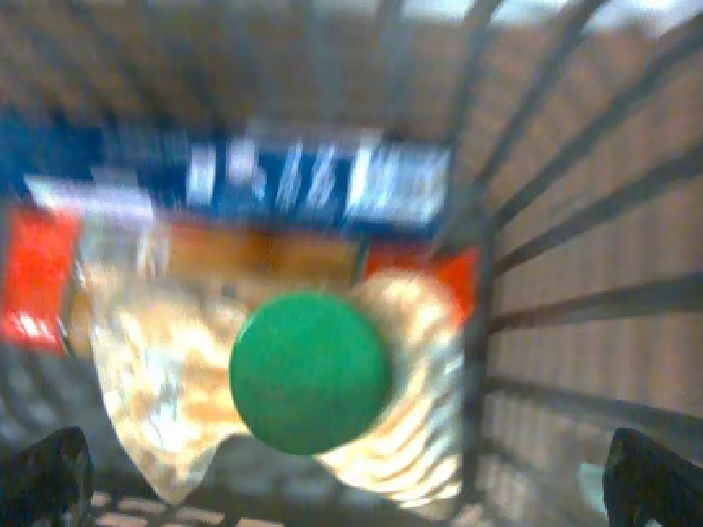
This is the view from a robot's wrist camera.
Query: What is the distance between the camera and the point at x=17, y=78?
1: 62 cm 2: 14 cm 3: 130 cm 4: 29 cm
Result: 4
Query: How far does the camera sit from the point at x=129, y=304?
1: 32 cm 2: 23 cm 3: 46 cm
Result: 1
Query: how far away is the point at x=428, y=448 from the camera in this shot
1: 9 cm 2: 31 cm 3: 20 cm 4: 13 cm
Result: 2
